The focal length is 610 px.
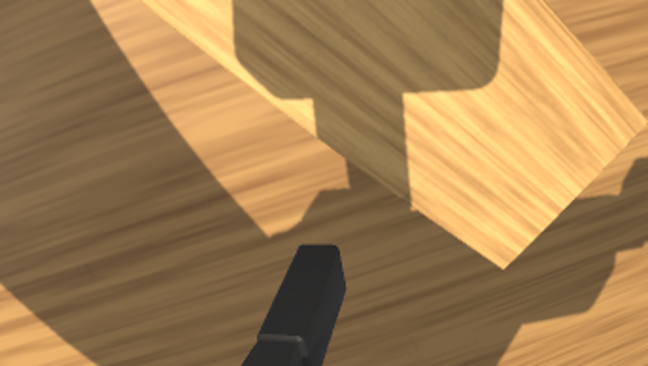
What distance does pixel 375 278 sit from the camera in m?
0.185

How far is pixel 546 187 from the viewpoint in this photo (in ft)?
0.384

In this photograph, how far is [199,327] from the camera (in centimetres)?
18.7

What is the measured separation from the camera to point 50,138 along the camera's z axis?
153mm

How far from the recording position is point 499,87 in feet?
0.346

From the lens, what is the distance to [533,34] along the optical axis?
10.1cm

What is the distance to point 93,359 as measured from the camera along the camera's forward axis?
0.623 ft

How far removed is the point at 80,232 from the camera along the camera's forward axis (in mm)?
167
